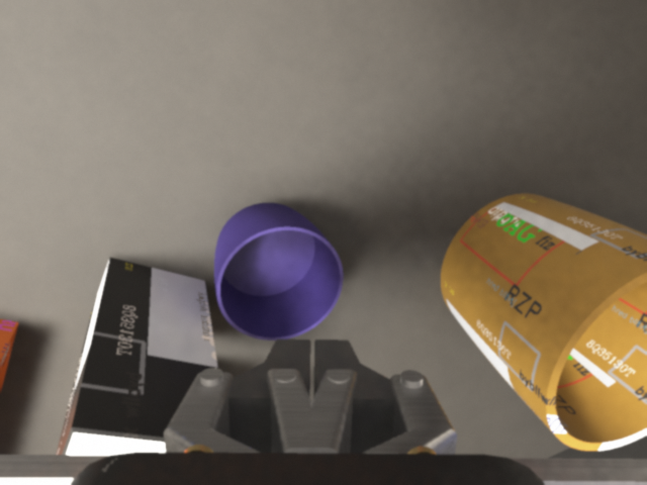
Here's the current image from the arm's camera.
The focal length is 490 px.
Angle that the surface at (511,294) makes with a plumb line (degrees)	2°
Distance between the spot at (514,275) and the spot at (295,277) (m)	0.092 m
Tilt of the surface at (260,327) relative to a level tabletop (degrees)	89°
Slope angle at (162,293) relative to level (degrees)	90°
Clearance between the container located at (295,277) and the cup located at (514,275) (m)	0.064 m
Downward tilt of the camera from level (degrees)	61°
